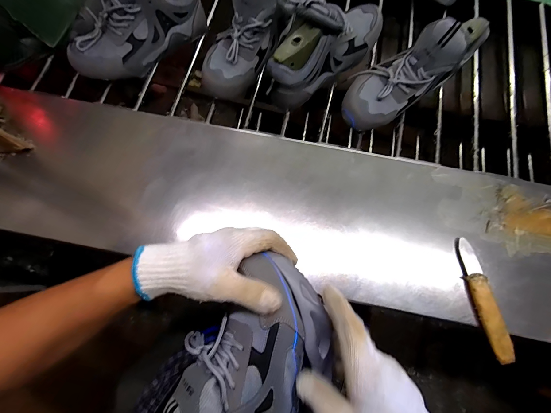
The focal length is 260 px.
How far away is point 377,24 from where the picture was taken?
1.566 ft

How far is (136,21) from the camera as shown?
45.6 cm

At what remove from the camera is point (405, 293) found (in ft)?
1.226

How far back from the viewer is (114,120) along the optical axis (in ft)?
1.511

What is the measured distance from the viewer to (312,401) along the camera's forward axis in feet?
0.833

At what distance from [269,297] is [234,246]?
64mm

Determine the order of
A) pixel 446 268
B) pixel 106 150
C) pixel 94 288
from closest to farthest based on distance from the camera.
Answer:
pixel 94 288 → pixel 446 268 → pixel 106 150

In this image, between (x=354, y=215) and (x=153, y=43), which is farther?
(x=153, y=43)

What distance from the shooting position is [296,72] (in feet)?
1.387

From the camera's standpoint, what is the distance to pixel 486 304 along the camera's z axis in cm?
35.4

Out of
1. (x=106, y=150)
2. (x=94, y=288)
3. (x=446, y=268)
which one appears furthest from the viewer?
(x=106, y=150)

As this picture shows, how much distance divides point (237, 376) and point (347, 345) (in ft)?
0.380

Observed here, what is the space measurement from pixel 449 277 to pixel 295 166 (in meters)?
0.281

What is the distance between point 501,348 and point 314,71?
47.6cm

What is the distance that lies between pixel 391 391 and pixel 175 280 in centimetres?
22.7

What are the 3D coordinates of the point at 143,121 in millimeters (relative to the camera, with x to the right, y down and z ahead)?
(-227, -147, 457)

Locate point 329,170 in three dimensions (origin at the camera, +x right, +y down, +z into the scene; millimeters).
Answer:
(87, -58, 422)

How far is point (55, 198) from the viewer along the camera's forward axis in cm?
42.8

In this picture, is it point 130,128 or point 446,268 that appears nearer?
point 446,268

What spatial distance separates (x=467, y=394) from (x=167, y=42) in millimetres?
1398

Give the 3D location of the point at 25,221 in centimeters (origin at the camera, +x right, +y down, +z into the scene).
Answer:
(-38.5, 2.3, 41.1)

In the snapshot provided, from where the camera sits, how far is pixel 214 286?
26.6 centimetres

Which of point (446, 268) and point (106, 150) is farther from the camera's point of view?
point (106, 150)
